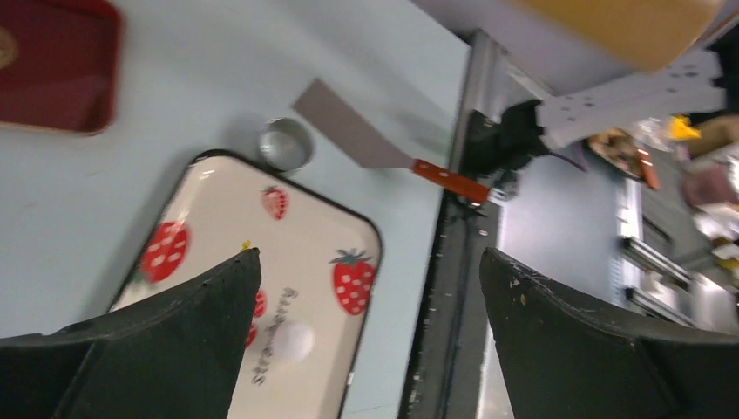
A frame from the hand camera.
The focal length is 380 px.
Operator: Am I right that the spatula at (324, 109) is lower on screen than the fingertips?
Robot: No.
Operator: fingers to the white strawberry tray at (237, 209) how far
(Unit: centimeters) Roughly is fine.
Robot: Something like 34 cm.
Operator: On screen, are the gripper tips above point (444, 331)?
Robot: Yes.
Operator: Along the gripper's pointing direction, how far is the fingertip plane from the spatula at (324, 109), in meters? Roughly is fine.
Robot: Estimated 0.38 m.
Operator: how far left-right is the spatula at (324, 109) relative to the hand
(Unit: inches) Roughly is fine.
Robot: Estimate: 3 in left.
